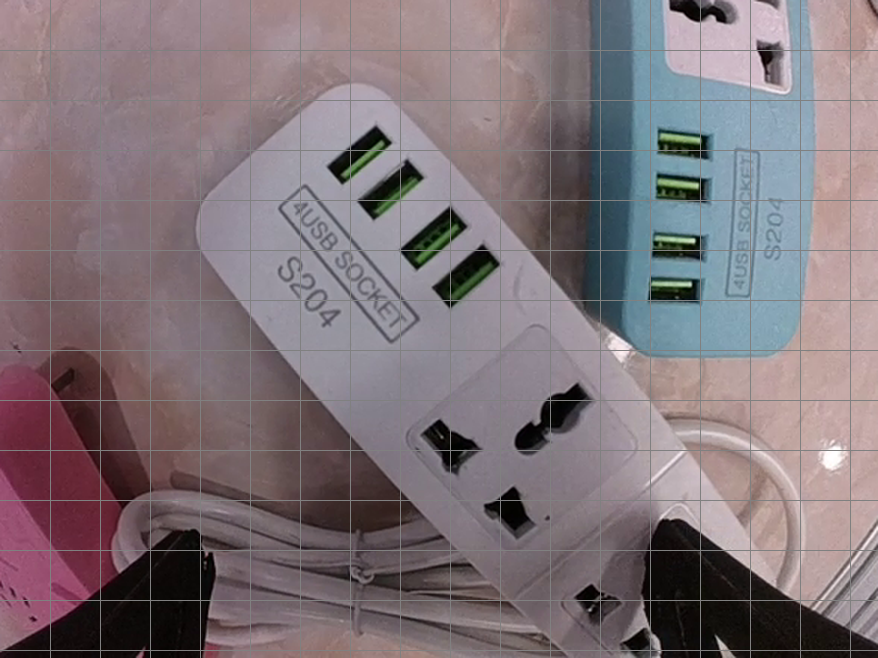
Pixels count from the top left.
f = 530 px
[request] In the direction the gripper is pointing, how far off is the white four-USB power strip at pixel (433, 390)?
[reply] 18 millimetres
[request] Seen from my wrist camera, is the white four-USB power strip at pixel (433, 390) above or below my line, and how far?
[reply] up 29 millimetres
